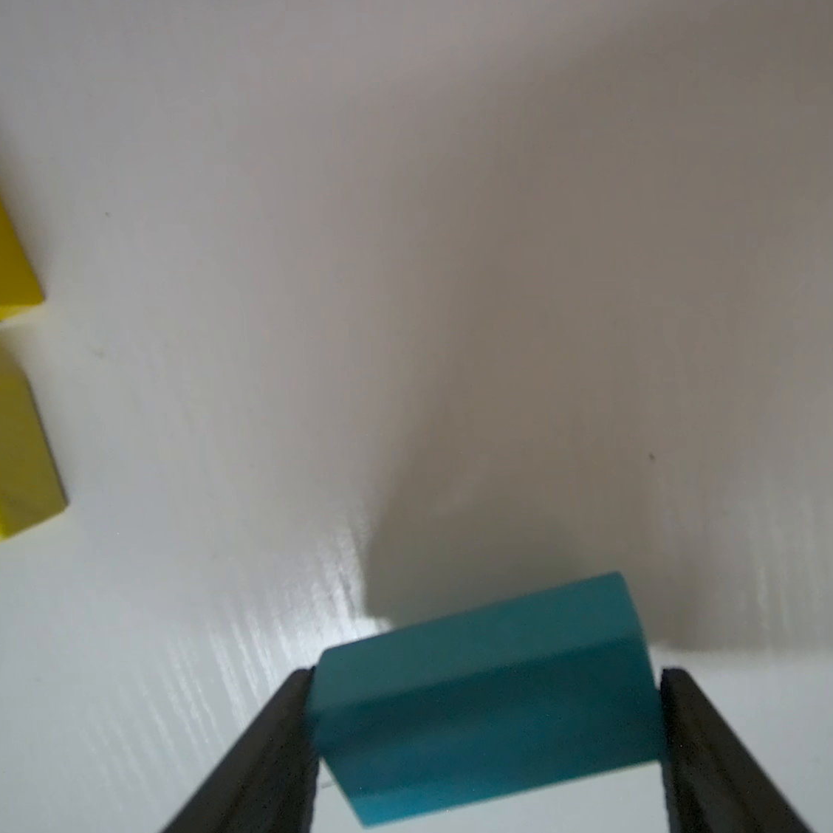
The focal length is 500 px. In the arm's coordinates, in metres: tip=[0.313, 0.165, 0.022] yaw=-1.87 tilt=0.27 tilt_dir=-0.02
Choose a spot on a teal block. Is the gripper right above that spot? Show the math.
Teal block: at (477, 648)
Where the gripper would land: (480, 709)
Error right in the picture ≈ 0.000 m
Error up in the picture ≈ 0.016 m
Picture right, in the arm's axes = (cos(yaw), sin(yaw)) = (cos(-1.87), sin(-1.87)) = (-0.295, -0.956)
Picture up, in the arm's axes = (-sin(yaw), cos(yaw)) = (0.956, -0.295)
Move = error right × picture right + error up × picture up = 0.000 × (-0.295, -0.956) + 0.016 × (0.956, -0.295) = (0.015, -0.005) m
Goal = tip + move = (0.313, 0.165) + (0.015, -0.005) = (0.328, 0.160) m
Distance to move = √(0.015² + (-0.005)²) = 0.016 m
Lined up (within 0.02 m)? 0.016 < 0.02, so yes
